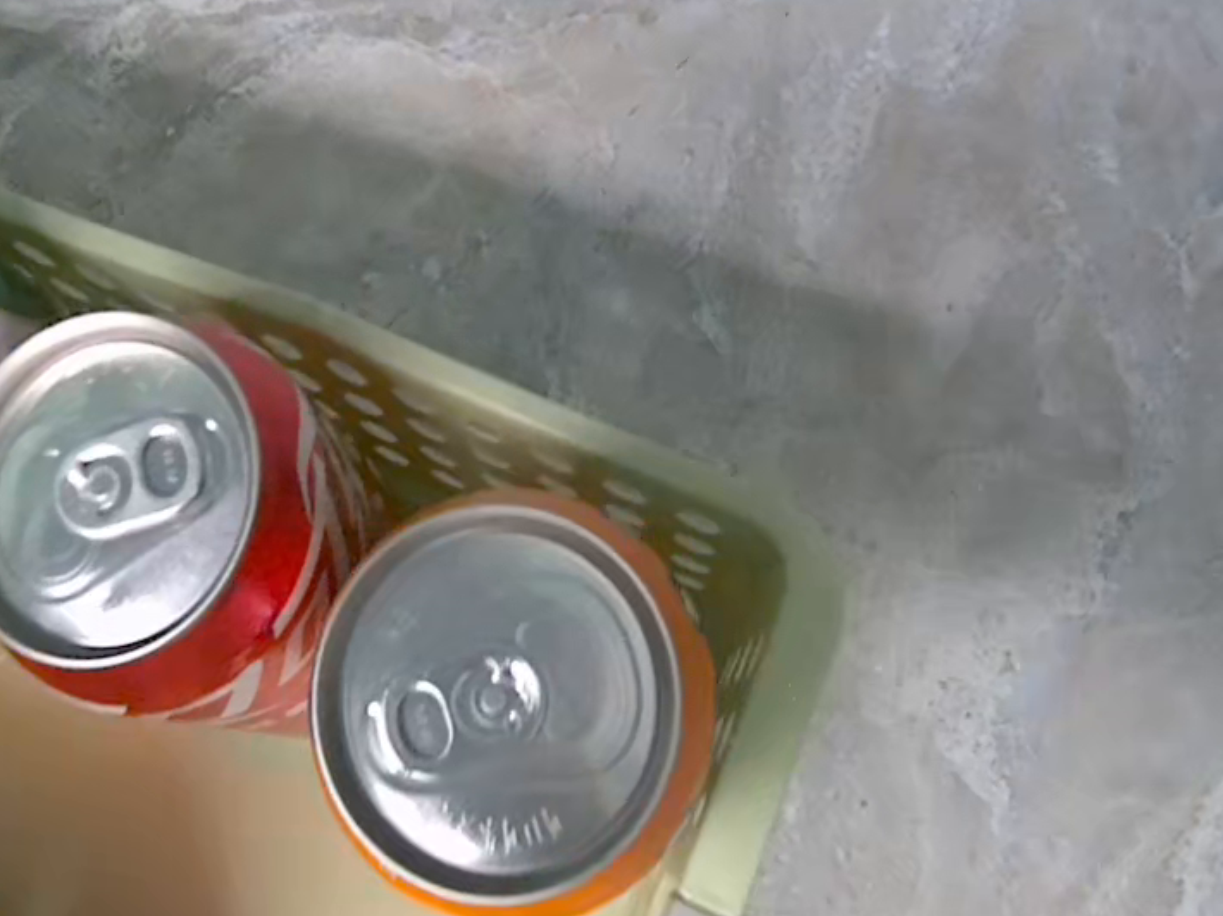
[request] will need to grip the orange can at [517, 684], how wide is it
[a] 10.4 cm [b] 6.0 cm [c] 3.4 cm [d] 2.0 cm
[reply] b
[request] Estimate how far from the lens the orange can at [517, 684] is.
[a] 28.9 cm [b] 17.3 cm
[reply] b
